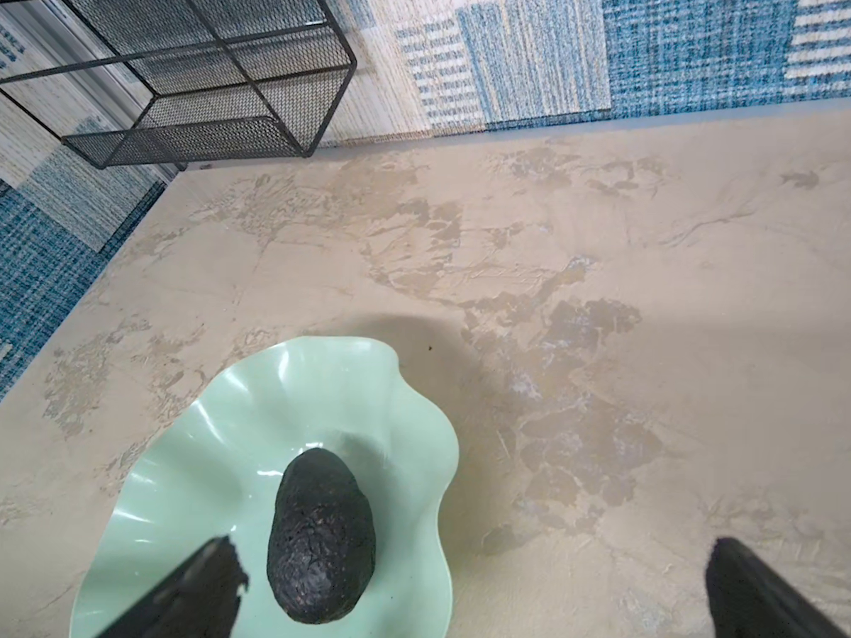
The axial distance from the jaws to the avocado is 4 in.
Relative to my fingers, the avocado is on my left.
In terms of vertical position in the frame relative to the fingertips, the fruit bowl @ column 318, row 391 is further up.
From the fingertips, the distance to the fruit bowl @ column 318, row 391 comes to 10 in.
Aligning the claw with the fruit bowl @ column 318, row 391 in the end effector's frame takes 4 in to the left and 4 in down.
